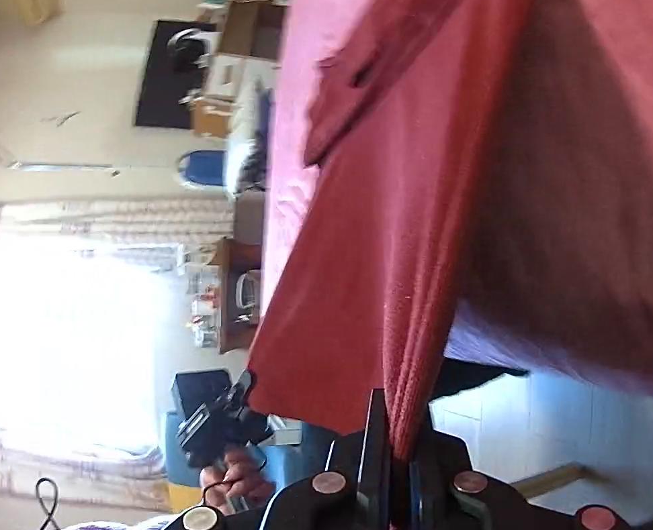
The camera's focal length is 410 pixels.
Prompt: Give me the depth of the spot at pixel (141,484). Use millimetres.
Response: Roughly 1865 mm.

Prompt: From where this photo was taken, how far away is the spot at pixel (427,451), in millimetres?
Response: The depth is 89 mm.

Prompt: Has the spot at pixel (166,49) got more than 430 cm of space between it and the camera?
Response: nope

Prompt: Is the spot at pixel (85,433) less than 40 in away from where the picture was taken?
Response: nope

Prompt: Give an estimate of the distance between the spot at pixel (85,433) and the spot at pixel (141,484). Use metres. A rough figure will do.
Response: roughly 0.42 m

